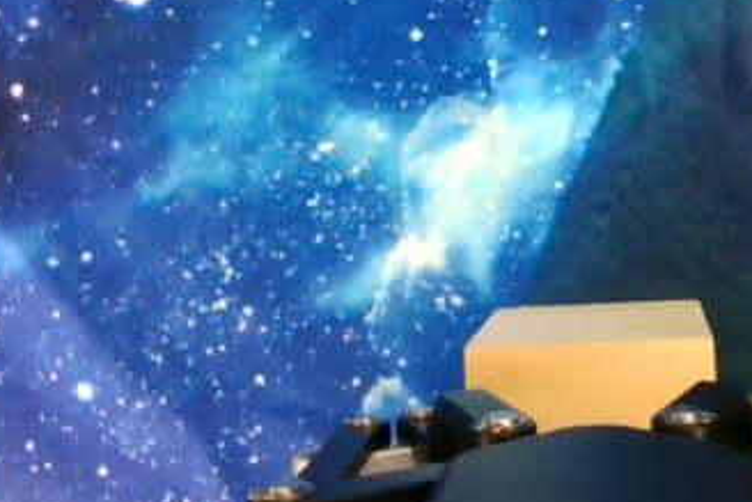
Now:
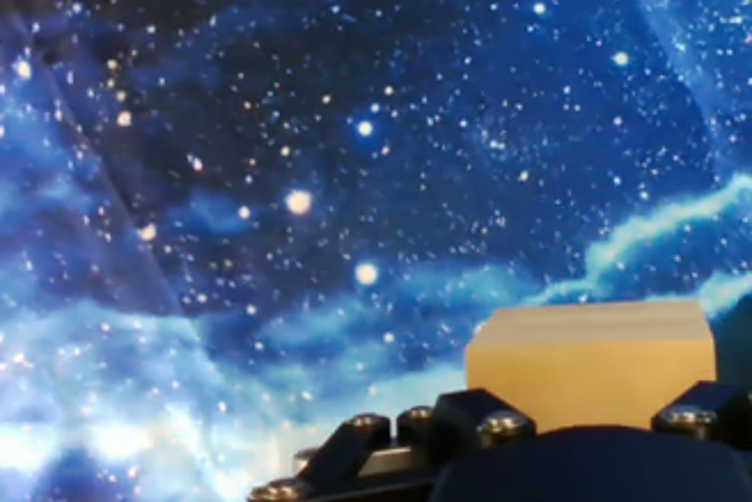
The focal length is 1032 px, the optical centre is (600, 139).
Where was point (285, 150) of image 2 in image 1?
out of view
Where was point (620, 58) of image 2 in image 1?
[84, 391]
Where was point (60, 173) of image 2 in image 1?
out of view
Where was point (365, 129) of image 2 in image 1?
out of view
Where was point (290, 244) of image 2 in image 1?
out of view
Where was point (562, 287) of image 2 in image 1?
out of view
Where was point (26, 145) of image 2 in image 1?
out of view
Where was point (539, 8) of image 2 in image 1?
out of view
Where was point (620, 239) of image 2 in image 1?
out of view
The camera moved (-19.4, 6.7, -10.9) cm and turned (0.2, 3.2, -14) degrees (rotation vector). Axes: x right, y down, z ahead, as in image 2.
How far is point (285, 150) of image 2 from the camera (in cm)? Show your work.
In image 1: out of view, so can't triangulate
Estimated depth ≈ 41.1 cm
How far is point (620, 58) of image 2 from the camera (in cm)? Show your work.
In image 1: (84, 391)
Lens distortion: small
With the camera's turn undone = (84, 391) rotated by (-0.2, -3.2, 14) degrees = (-38, 259)
Disparity in x = -38 - 620 = -658 px
Pixels from centre = -38 - 600 = -638 px
Depth = (focal length * move right - pixels from centre * move ahead) / disparity = (1032 * (-19.4) - (-638) * (-10.9)) / (-658) = (-20020.8 - 6954.2) / (-658) = -26975 / (-658) = 41.0 cm
